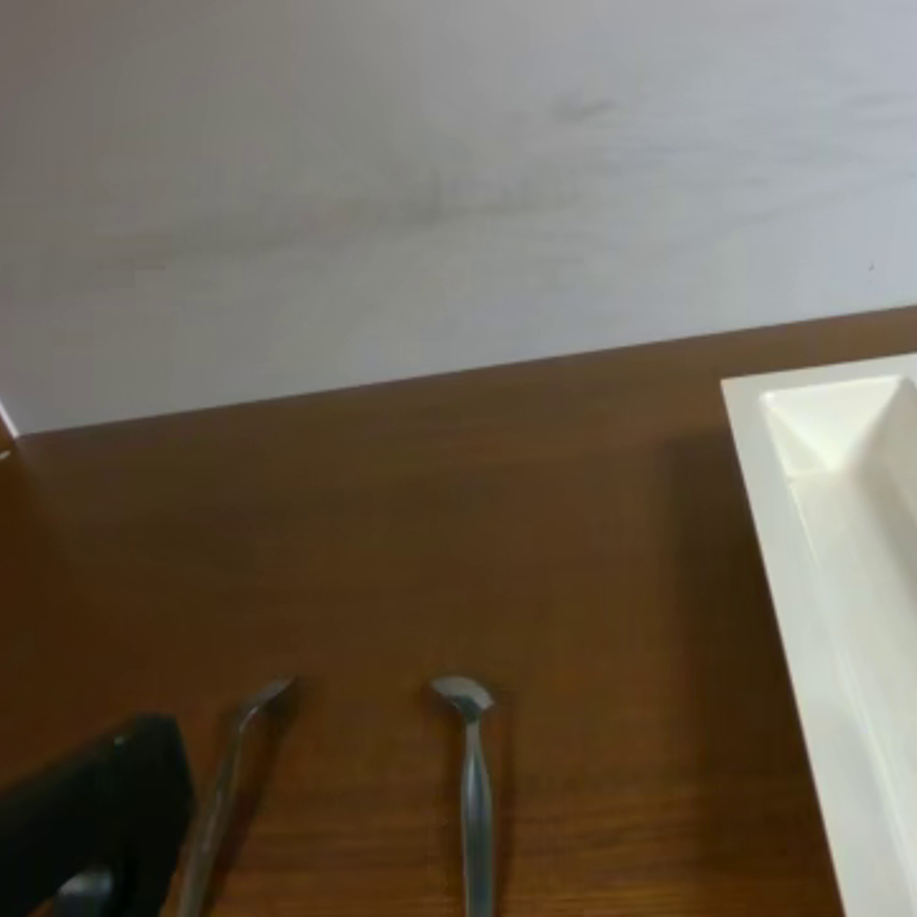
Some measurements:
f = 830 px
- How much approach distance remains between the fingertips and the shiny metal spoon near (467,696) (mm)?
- about 185 millimetres
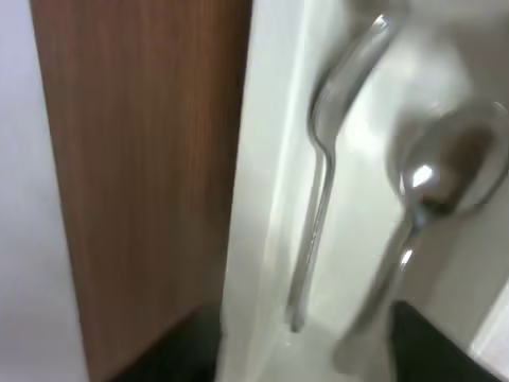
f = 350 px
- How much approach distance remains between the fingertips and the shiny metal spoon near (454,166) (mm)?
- about 82 millimetres
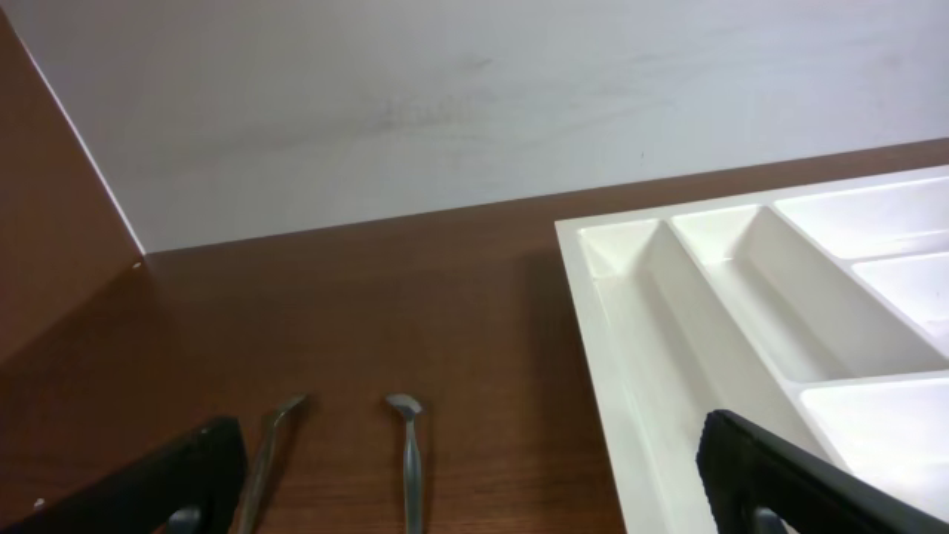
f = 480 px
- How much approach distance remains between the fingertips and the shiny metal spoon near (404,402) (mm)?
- about 188 millimetres
